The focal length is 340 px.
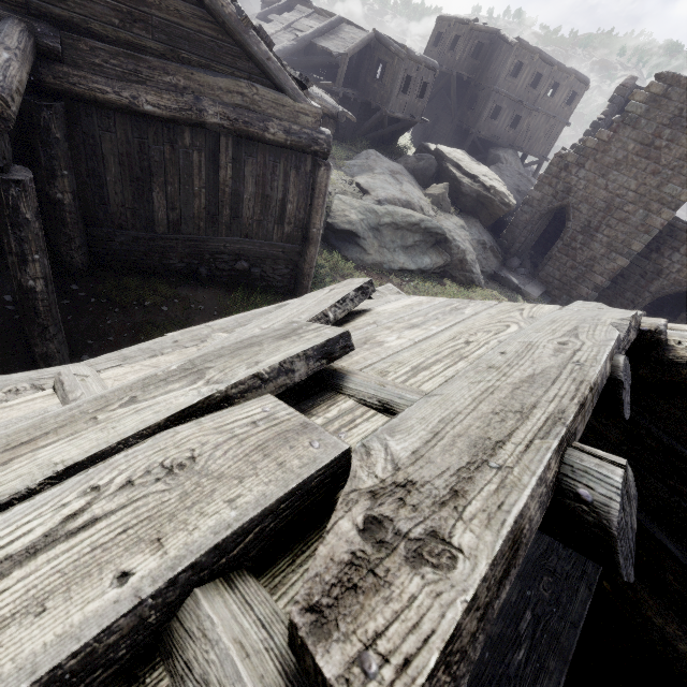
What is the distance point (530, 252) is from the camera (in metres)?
21.3

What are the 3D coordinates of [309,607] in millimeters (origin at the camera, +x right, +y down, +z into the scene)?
(-56, 434, 566)

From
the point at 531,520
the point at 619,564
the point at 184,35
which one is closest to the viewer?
the point at 531,520

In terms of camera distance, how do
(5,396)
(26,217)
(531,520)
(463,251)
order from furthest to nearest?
1. (463,251)
2. (26,217)
3. (5,396)
4. (531,520)

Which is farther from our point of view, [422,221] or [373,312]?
[422,221]

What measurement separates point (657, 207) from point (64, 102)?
70.6 feet

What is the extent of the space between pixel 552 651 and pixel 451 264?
1634 cm

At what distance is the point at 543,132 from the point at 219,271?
110 feet

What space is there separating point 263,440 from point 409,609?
1.85ft

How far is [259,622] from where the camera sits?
64 cm

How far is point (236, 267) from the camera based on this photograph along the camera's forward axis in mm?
8133

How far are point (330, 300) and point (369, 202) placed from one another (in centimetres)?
1351

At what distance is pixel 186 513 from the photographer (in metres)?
0.78

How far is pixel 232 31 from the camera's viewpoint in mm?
5504

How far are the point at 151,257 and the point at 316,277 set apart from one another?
4.47 metres

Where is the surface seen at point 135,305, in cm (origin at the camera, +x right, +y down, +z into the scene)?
(-424, -78, 701)

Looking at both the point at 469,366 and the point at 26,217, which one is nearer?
the point at 469,366

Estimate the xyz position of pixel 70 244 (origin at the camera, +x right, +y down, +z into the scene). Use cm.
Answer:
(-501, -182, 630)

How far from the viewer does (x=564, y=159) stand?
56.7 ft

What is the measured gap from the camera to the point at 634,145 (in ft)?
51.1

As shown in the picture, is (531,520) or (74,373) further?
(74,373)

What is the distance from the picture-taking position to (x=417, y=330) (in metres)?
2.29

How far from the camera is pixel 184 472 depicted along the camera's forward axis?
0.88 metres
